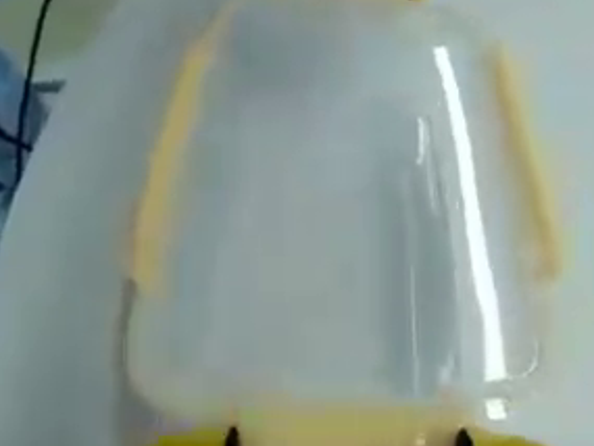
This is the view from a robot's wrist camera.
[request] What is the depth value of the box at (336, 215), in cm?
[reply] 21.7
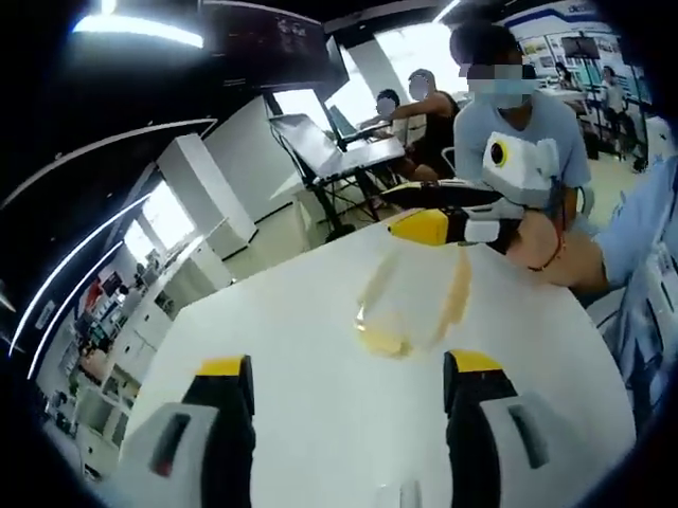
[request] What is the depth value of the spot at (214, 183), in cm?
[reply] 368.9
